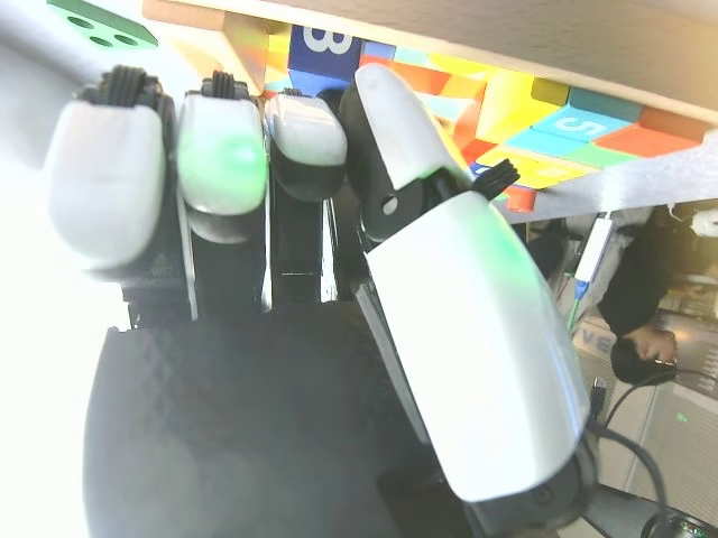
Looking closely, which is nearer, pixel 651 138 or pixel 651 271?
pixel 651 138

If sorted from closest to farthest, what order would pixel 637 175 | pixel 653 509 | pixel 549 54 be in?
pixel 549 54 < pixel 637 175 < pixel 653 509

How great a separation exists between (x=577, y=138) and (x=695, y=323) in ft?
7.01

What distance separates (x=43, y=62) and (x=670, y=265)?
1735 millimetres

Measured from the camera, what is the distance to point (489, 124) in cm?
17.3

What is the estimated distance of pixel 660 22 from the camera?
0.12 m

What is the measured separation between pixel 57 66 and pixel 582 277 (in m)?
0.63

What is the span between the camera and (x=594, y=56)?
122mm

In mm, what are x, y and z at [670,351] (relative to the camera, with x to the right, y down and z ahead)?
(1220, 282, 1355)

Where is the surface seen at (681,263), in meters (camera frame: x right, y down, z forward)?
(1.176, -0.062, 1.260)

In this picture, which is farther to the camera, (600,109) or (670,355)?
(670,355)

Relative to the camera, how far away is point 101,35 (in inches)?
7.90

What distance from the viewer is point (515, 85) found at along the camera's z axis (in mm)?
148

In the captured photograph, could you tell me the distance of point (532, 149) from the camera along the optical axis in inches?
7.43

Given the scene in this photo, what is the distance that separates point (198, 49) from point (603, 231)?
53.0cm

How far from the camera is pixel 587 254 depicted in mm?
495

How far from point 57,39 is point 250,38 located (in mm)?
199

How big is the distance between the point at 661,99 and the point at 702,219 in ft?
3.19

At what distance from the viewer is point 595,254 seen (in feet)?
1.61

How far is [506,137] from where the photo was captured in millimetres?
179

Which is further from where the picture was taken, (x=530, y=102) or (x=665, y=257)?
(x=665, y=257)

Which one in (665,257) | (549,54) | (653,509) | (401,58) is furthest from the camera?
(665,257)

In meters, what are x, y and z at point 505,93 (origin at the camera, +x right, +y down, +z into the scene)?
(0.065, -0.085, 0.158)
